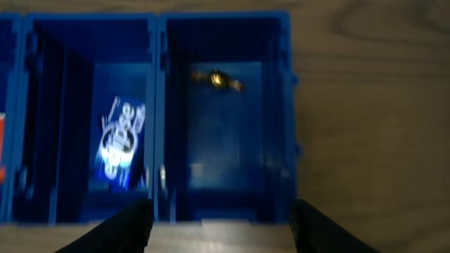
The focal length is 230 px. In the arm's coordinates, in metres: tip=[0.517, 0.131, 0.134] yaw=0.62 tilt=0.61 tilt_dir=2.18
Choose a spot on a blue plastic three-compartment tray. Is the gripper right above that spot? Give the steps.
Blue plastic three-compartment tray: at (216, 160)
Going straight down, the gripper lands at: (223, 173)
Offset right in the image ≈ -0.008 m
Offset up in the image ≈ 0.012 m
Image right, in the arm's axes = (cos(yaw), sin(yaw)) = (cos(0.62), sin(0.62)) = (0.814, 0.581)
Image up, in the arm's axes = (-sin(yaw), cos(yaw)) = (-0.581, 0.814)
Move = offset right × image right + offset up × image up = -0.008 × (0.814, 0.581) + 0.012 × (-0.581, 0.814) = (-0.013, 0.005) m
Goal = tip + move = (0.517, 0.131) + (-0.013, 0.005) = (0.504, 0.136) m
Distance to move = √((-0.013)² + 0.005²) = 0.014 m
Lined up (within 0.02 m)? 0.014 < 0.02, so yes
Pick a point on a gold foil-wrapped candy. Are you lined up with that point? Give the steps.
Gold foil-wrapped candy: at (216, 78)
Going straight down, the gripper lands at: (223, 173)
Offset right in the image ≈ -0.011 m
Offset up in the image ≈ 0.100 m
Image right, in the arm's axes = (cos(yaw), sin(yaw)) = (cos(0.62), sin(0.62)) = (0.814, 0.581)
Image up, in the arm's axes = (-sin(yaw), cos(yaw)) = (-0.581, 0.814)
Move = offset right × image right + offset up × image up = -0.011 × (0.814, 0.581) + 0.100 × (-0.581, 0.814) = (-0.067, 0.075) m
Goal = tip + move = (0.517, 0.131) + (-0.067, 0.075) = (0.450, 0.206) m
Distance to move = √((-0.067)² + 0.075²) = 0.101 m
Lined up (within 0.02 m)? 0.101 ≥ 0.02, so no
